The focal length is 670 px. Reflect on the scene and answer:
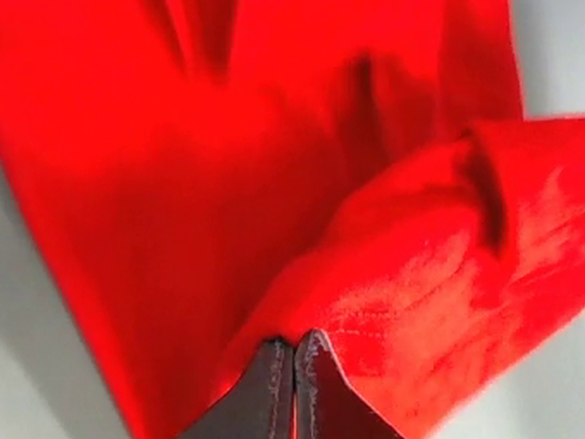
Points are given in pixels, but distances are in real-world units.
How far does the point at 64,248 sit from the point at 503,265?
131 millimetres

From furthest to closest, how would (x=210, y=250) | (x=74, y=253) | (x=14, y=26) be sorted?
(x=210, y=250) → (x=74, y=253) → (x=14, y=26)

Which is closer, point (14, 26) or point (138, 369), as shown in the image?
point (14, 26)

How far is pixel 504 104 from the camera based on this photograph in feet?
0.938

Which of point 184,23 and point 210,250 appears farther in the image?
point 210,250

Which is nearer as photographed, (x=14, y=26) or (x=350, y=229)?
(x=14, y=26)

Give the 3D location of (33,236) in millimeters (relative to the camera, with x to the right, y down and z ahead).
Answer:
(-70, 5, 180)

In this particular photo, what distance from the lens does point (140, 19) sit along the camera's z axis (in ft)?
0.605

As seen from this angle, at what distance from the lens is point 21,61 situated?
168mm

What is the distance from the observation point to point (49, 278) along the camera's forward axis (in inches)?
7.44

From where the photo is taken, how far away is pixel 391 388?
18.9 cm

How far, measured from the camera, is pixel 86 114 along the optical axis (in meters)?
0.181

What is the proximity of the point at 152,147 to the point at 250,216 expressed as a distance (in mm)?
40

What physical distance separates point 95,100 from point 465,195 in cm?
11.3

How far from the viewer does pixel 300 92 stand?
224 mm

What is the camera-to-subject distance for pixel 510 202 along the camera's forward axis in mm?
203

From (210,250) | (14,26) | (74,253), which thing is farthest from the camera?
(210,250)

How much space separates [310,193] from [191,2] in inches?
2.88

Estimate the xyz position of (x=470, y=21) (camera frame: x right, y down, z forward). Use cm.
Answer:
(7.0, -7.7, 26.9)

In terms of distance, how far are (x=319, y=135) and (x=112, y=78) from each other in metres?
0.074

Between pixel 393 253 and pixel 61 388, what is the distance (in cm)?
10.5

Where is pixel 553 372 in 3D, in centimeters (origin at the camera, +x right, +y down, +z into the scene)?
(15.3, 9.0, 38.8)

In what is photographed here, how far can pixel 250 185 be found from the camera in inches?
8.54
